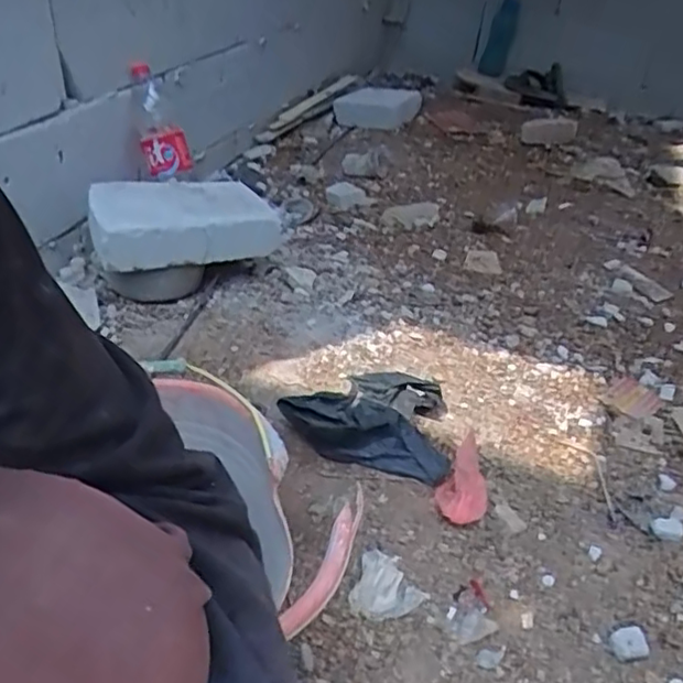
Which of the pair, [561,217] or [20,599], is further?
[561,217]

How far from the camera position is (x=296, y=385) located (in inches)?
36.80

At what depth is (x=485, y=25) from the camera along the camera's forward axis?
243.1cm

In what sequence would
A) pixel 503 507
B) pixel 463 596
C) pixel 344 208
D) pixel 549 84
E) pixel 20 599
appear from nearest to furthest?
pixel 20 599 → pixel 463 596 → pixel 503 507 → pixel 344 208 → pixel 549 84

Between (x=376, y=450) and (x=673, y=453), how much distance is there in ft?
1.343

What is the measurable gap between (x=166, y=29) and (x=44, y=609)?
1.288 m

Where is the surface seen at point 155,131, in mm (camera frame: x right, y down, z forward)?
(-335, -379, 1217)

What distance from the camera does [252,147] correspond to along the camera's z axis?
5.559ft

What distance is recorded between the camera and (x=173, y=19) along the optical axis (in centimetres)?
128.4

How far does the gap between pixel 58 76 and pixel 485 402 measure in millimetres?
820

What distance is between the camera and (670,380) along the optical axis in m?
1.027

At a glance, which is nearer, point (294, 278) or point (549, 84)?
point (294, 278)

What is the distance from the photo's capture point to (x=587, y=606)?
0.711 meters

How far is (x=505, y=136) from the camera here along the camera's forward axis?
1.814 metres

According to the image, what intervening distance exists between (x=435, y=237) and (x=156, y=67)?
61.9 centimetres

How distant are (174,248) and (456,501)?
0.586 m

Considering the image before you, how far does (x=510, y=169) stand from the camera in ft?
5.556

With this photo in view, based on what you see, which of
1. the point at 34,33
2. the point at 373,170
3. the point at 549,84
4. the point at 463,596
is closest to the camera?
the point at 463,596

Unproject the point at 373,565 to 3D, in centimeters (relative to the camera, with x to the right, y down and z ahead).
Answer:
(3.5, 24.3, 73.0)

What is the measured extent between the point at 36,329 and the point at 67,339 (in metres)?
0.021

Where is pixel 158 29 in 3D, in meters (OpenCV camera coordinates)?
(-0.339, -0.577, 1.247)

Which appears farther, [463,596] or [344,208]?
[344,208]

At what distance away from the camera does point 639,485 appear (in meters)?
0.851
